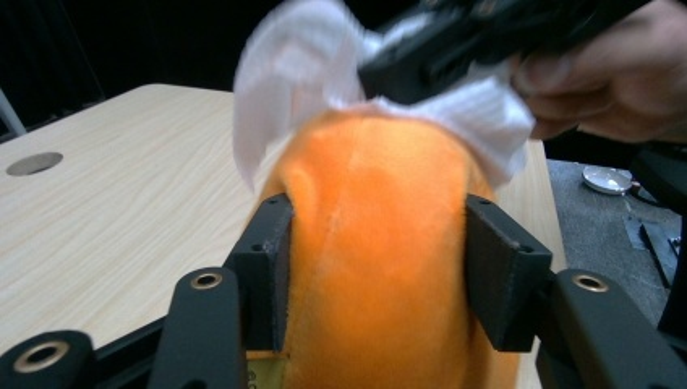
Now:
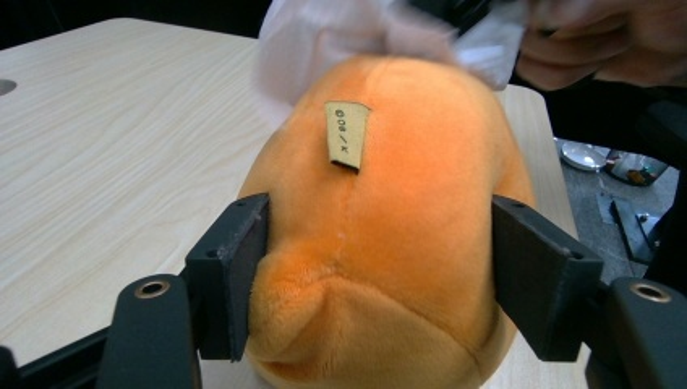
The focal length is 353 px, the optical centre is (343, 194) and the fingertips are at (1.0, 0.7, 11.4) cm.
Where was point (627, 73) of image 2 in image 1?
[610, 129]
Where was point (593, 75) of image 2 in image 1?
[577, 127]
